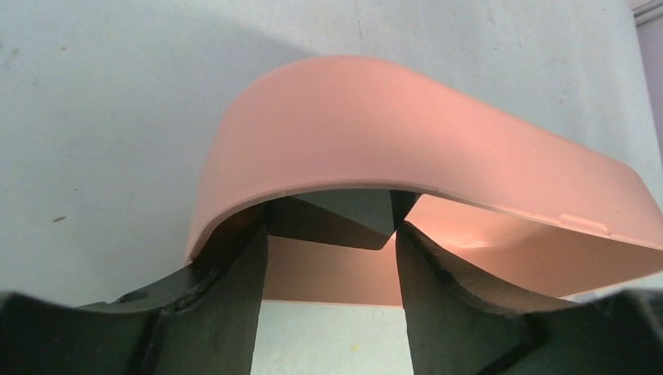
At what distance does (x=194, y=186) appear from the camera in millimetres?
146

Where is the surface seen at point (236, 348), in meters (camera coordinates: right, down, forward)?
(-0.027, 0.046, 0.100)

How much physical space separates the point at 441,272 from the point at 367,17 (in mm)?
187

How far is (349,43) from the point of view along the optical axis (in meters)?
0.212

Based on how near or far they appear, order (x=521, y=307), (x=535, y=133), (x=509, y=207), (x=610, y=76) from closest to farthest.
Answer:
(x=521, y=307) < (x=509, y=207) < (x=535, y=133) < (x=610, y=76)

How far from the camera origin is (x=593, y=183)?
11.3 centimetres

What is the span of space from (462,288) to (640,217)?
87mm

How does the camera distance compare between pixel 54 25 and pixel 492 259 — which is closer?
pixel 54 25

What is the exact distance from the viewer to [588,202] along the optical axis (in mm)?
104

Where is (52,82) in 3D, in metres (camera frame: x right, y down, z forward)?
(-0.098, -0.037, 0.124)

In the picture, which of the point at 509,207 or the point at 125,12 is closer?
the point at 509,207

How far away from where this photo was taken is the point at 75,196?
122 millimetres

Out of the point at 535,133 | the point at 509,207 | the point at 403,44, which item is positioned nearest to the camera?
the point at 509,207

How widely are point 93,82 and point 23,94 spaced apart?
0.021 m

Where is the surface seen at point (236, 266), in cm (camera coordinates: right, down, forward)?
(-2.7, 2.2, 10.1)

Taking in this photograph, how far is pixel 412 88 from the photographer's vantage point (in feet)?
0.292

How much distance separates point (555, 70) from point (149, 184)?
429 mm

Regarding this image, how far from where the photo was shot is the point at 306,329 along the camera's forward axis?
16.3 centimetres

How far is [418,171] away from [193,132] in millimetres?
109

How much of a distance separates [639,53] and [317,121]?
0.814 metres

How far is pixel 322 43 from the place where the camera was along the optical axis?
0.654 feet

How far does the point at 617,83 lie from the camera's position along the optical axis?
517mm

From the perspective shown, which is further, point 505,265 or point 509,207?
point 505,265
